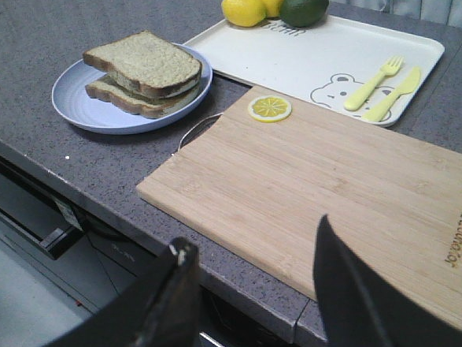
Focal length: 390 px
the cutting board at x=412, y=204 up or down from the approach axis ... down
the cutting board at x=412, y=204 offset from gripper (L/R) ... 160mm to the right
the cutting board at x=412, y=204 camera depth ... 389mm
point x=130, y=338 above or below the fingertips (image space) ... below
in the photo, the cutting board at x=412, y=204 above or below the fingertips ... above
